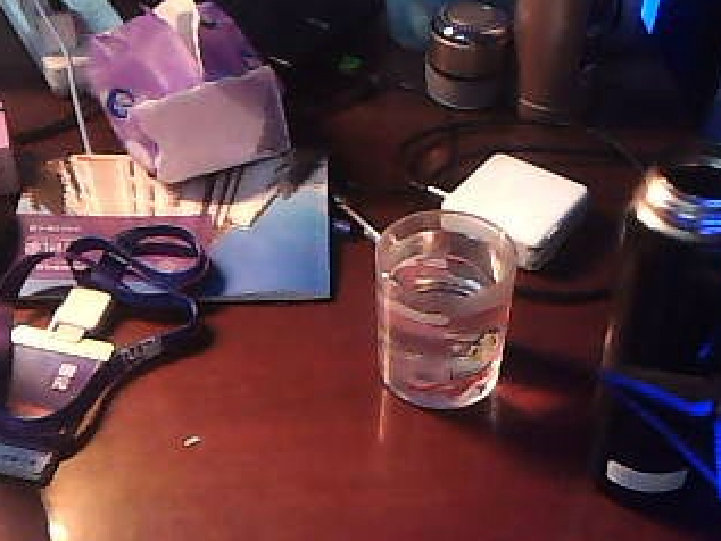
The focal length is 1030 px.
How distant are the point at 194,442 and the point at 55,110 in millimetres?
372

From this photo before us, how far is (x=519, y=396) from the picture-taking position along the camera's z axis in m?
0.61

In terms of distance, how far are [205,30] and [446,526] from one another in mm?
386

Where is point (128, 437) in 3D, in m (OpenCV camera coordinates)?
(-0.131, 0.095, 0.591)

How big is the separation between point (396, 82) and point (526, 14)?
0.428 ft

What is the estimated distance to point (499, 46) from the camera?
823 mm

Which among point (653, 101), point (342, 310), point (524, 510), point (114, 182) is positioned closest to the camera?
point (524, 510)

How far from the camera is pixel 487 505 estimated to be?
1.809 ft

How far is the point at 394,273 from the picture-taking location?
1.897ft

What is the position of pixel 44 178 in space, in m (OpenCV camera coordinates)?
(-0.222, -0.063, 0.760)

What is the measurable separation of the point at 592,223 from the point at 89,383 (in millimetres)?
362

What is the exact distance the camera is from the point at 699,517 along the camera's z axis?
544mm

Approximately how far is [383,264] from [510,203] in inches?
6.76

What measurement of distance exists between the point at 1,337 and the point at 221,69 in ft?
0.77

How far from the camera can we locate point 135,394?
61.6 centimetres

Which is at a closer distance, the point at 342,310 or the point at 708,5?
the point at 342,310

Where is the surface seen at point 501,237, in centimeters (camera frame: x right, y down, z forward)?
(7.9, -1.9, 57.9)

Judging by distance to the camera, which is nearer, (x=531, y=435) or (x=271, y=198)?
(x=531, y=435)

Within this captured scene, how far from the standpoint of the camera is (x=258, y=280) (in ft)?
2.25

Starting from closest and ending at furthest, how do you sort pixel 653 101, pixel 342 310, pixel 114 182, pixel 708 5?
pixel 342 310, pixel 114 182, pixel 653 101, pixel 708 5

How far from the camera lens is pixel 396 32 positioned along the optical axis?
0.93 m

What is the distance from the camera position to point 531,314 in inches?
26.27

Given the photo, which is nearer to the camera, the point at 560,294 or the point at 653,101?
the point at 560,294
